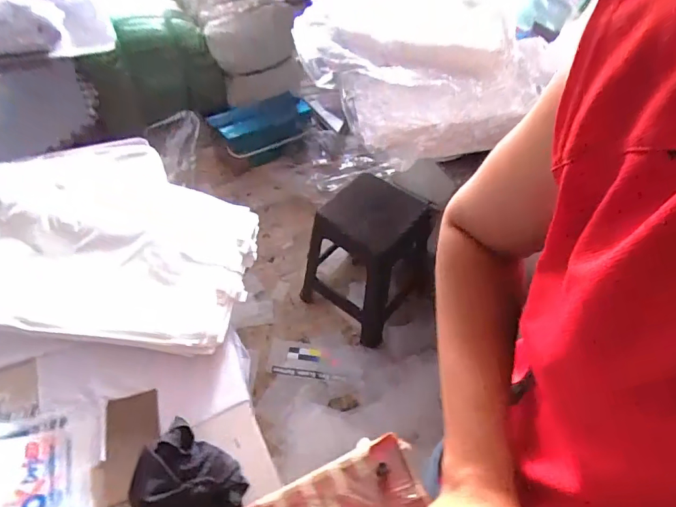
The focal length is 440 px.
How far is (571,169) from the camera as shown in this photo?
231mm

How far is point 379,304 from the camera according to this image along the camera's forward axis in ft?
4.917

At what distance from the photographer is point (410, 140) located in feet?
3.232

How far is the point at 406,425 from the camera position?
1.381 m

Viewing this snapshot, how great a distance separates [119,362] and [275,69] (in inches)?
77.57

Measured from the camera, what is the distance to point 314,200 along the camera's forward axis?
2054 millimetres

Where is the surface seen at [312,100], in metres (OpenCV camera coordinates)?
(-0.139, -0.857, 2.471)

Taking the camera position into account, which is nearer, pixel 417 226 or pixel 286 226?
pixel 417 226

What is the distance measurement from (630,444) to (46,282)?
2.629 feet

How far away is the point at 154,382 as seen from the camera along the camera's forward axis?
659mm

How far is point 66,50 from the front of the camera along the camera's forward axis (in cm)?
123.1

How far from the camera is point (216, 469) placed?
0.558 metres

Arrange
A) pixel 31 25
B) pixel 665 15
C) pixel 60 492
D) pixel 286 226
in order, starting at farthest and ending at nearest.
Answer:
pixel 286 226 → pixel 31 25 → pixel 60 492 → pixel 665 15

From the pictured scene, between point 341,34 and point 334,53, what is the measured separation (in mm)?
129

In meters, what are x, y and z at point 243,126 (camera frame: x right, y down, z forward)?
(-0.435, -0.586, 2.066)

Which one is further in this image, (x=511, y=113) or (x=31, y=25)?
(x=31, y=25)

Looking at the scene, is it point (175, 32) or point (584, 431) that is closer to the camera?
point (584, 431)

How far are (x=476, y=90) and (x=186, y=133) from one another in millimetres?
1480

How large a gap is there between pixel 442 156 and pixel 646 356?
867 millimetres

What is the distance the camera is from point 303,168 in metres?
2.121

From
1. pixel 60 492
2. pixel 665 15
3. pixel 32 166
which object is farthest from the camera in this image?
pixel 32 166

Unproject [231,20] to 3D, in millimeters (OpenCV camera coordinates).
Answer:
(-447, -992, 1909)

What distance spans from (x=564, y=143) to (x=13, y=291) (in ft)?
2.610
